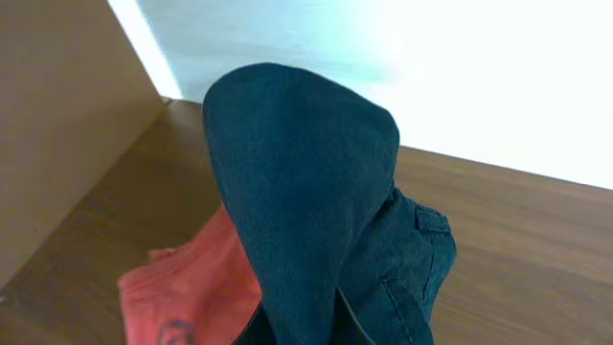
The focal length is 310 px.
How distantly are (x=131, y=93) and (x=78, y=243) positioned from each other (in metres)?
0.268

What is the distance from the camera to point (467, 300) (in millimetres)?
368

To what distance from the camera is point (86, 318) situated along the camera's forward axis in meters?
0.390

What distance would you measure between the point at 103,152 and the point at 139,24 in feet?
0.751

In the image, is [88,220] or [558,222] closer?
[558,222]

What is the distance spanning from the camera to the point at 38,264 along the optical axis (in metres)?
0.443

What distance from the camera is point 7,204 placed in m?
0.415

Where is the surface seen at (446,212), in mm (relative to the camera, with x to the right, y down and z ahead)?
(197, 56, 440)

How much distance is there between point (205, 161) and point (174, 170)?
0.053 m

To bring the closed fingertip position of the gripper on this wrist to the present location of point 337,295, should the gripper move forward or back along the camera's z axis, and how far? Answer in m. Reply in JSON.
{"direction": "back", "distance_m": 0.022}

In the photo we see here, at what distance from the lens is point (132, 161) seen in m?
0.551

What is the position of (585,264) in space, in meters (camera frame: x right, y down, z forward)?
(0.344, 0.114, 0.381)

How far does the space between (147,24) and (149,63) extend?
7.1 centimetres

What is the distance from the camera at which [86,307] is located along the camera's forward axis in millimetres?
398

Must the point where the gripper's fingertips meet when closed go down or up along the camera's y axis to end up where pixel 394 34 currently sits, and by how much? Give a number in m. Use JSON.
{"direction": "up", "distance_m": 0.207}

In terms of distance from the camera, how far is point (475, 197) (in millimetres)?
450

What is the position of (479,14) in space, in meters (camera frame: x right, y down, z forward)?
(0.188, -0.173, 0.337)

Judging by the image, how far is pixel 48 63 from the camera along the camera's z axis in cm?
42.4

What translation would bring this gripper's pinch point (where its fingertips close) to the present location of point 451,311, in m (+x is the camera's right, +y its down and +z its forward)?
(0.170, 0.129, 0.267)

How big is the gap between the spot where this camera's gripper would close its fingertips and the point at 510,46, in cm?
38.7

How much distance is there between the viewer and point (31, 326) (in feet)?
1.278

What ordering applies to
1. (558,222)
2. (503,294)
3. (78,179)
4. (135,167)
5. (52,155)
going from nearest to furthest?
1. (503,294)
2. (558,222)
3. (52,155)
4. (78,179)
5. (135,167)

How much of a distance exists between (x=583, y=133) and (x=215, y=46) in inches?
21.37

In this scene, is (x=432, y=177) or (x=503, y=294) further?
(x=432, y=177)

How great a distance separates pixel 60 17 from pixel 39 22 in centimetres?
2.8

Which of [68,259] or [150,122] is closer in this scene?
[68,259]

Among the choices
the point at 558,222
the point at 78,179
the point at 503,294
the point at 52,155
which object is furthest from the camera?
the point at 78,179
